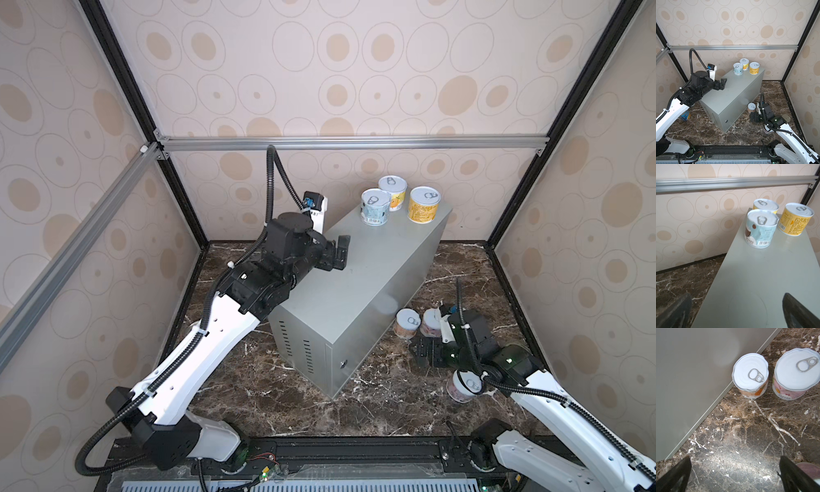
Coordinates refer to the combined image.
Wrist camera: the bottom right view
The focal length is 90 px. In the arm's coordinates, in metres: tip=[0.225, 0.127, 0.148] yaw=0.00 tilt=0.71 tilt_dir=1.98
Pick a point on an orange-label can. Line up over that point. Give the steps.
Orange-label can: pixel (750, 374)
Going straight down, the gripper lands at: (752, 440)
Gap right in the image ≈ 0.010 m (measured in the arm's xy plane; from this camera angle, the point appears left of the landing spot)
Gap up in the image ≈ 0.128 m
Image right, in the arm's axes = (cos(yaw), sin(yaw)) = (cos(0.00), sin(0.00)) = (1.000, 0.000)
Image up, in the arm's axes = (-sin(yaw), cos(yaw)) = (0.000, 1.000)
Move = gap right × image right + gap up × image up = 0.010 × (1.000, 0.000) + 0.128 × (0.000, 1.000) = (0.010, 0.128) m
New position = tip + move = (0.225, 0.127) + (0.010, 0.128) = (0.235, 0.255) m
Distance to move = √(0.010² + 0.128²) = 0.128 m
Lined up to begin with (within 0.02 m)? 0.128 ≥ 0.02, so no
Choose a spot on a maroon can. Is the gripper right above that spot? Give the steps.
Maroon can: pixel (814, 475)
Going straight down, the gripper lands at: (752, 440)
Gap right in the image ≈ 0.101 m
Gap up in the image ≈ -0.039 m
Image right, in the arm's axes = (cos(yaw), sin(yaw)) = (cos(0.00), sin(0.00)) = (1.000, 0.000)
Image up, in the arm's axes = (-sin(yaw), cos(yaw)) = (0.000, 1.000)
Move = gap right × image right + gap up × image up = 0.101 × (1.000, 0.000) + (-0.039) × (0.000, 1.000) = (0.101, -0.039) m
New position = tip + move = (0.225, 0.127) + (0.101, -0.039) = (0.326, 0.088) m
Distance to move = √(0.101² + (-0.039)²) = 0.108 m
Lined up (within 0.02 m)? 0.108 ≥ 0.02, so no
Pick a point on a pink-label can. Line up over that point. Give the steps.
Pink-label can: pixel (799, 370)
Going straight down, the gripper lands at: (752, 440)
Gap right in the image ≈ 0.093 m
Gap up in the image ≈ 0.122 m
Image right, in the arm's axes = (cos(yaw), sin(yaw)) = (cos(0.00), sin(0.00)) = (1.000, 0.000)
Image up, in the arm's axes = (-sin(yaw), cos(yaw)) = (0.000, 1.000)
Move = gap right × image right + gap up × image up = 0.093 × (1.000, 0.000) + 0.122 × (0.000, 1.000) = (0.093, 0.122) m
New position = tip + move = (0.225, 0.127) + (0.093, 0.122) = (0.318, 0.249) m
Distance to move = √(0.093² + 0.122²) = 0.153 m
Lined up to begin with (within 0.02 m)? 0.153 ≥ 0.02, so no
